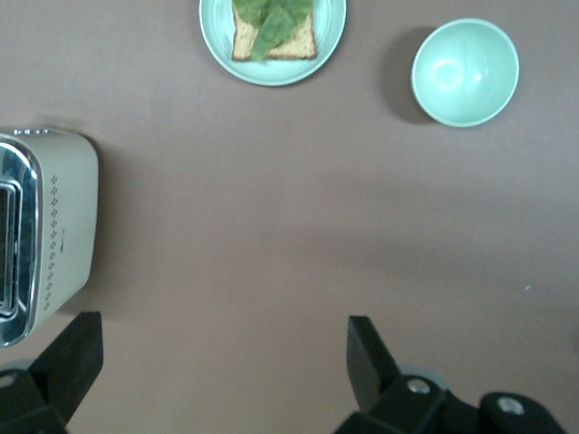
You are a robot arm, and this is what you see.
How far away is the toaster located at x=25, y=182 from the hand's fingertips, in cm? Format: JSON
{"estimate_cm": 37.9}

